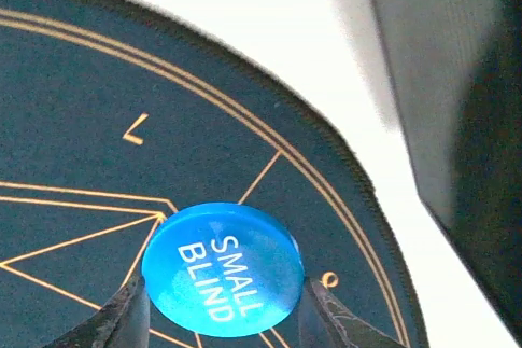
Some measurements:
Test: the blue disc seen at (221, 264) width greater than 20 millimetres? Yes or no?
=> Yes.
